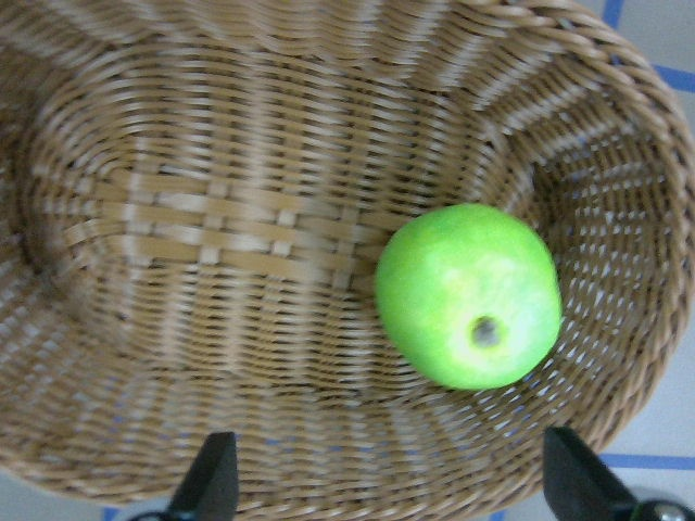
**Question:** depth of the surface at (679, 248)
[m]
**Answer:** 0.226 metres

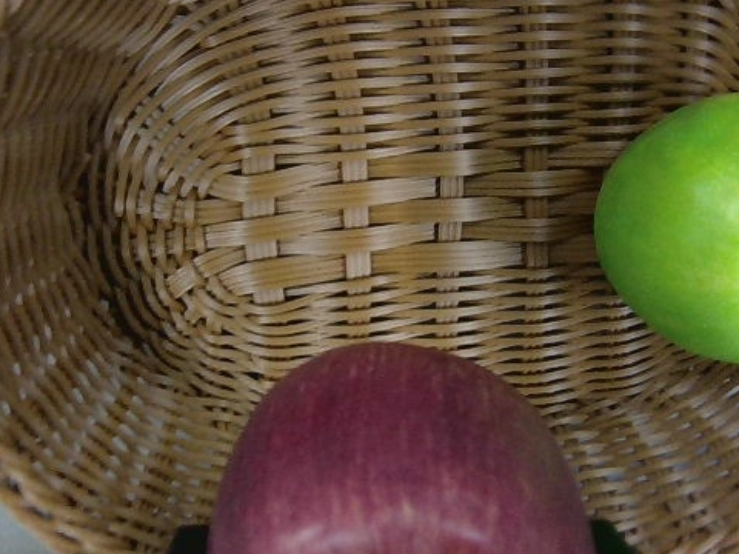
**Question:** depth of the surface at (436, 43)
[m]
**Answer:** 0.241 metres

